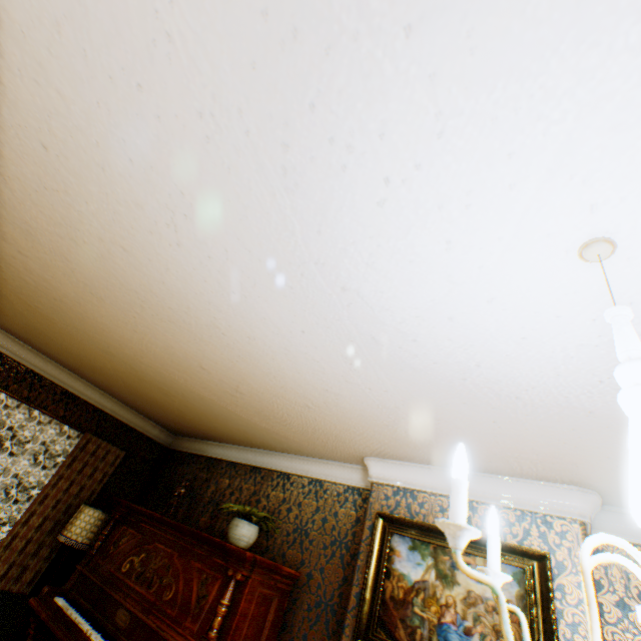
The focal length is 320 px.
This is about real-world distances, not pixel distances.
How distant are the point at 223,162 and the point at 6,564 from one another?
19.2ft

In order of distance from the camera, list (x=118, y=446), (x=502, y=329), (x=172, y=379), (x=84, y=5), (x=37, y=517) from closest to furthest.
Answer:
(x=84, y=5)
(x=502, y=329)
(x=172, y=379)
(x=37, y=517)
(x=118, y=446)

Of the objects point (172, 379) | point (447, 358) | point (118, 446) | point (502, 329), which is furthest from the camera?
point (118, 446)

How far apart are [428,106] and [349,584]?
3.97m

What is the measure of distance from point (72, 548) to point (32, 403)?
6.63ft

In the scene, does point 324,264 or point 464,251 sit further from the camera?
point 324,264

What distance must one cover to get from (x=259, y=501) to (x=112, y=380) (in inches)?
104

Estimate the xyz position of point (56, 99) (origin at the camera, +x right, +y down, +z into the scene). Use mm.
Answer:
(-1109, -928, 1347)

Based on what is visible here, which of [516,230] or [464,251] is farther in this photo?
[464,251]

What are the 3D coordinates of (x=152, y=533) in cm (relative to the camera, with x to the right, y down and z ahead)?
(-200, 254, 383)

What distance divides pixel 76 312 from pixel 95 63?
8.30 feet

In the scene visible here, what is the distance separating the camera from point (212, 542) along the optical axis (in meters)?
3.30

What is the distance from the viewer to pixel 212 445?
5391 mm

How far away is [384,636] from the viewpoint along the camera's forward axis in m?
2.53

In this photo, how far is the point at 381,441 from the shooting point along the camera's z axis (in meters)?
3.08

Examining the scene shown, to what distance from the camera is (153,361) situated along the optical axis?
11.1 feet

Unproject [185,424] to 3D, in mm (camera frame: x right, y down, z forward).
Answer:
(-2141, 1648, 5094)

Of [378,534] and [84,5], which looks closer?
[84,5]

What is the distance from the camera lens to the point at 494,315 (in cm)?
149

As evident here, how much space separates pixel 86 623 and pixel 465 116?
16.3ft

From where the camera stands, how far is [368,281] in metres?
1.58

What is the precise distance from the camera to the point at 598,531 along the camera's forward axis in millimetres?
2586

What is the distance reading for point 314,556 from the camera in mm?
3535
